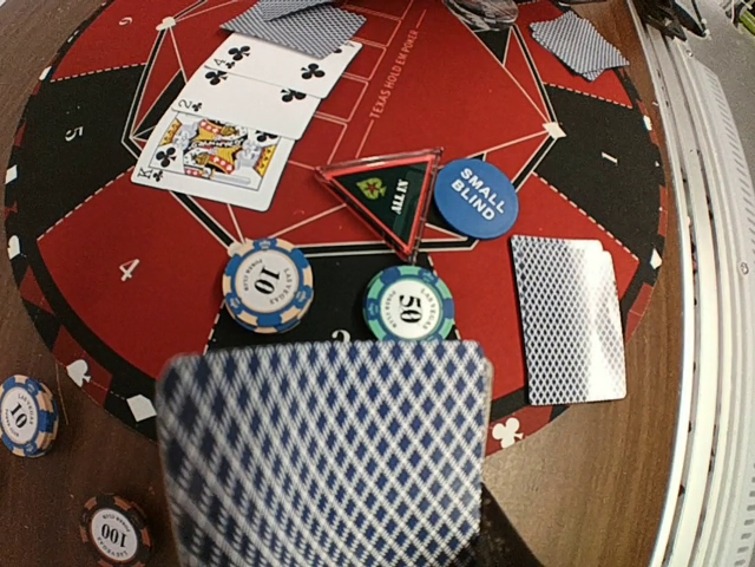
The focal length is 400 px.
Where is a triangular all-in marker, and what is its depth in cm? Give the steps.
Location: (386, 189)
Endpoints: (321, 181), (428, 206)
Apparent span = sqrt((428 - 321)**2 + (206 - 181)**2) = 110 px
Actual span ~ 5.5 cm
Distance from the camera = focal length * actual span / apparent span = 400 * 5.5 / 110 = 20.0 cm
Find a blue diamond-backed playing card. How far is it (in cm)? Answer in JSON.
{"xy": [313, 454], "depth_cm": 5.0}
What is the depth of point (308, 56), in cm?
21.4
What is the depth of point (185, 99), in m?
0.196
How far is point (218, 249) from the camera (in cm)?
18.0
